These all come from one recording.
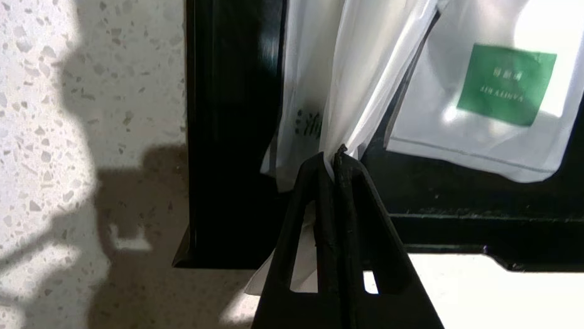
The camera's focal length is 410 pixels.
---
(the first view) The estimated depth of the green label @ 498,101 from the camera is 0.158 metres.
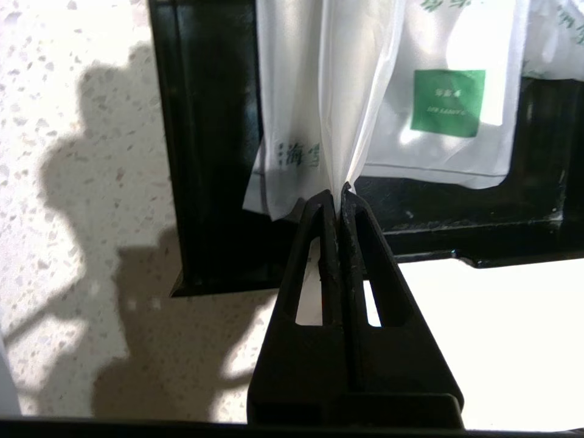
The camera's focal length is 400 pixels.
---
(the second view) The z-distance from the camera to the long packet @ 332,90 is 0.144 metres.
